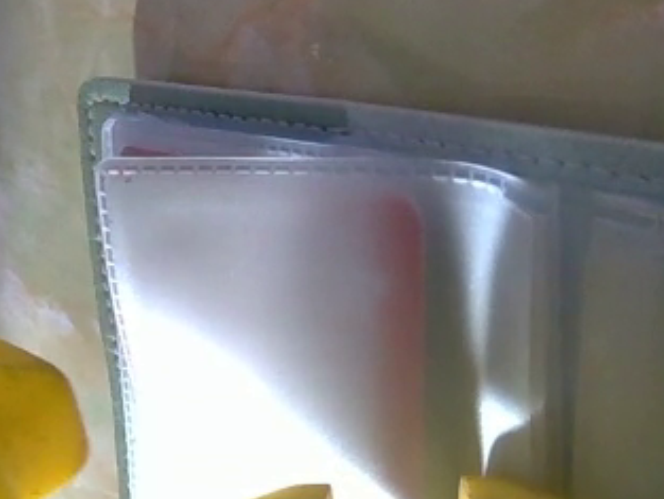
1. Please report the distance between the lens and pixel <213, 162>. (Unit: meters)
~0.114 meters
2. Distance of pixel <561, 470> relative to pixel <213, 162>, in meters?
~0.060 meters
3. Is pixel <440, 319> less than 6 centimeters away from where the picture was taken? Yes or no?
no
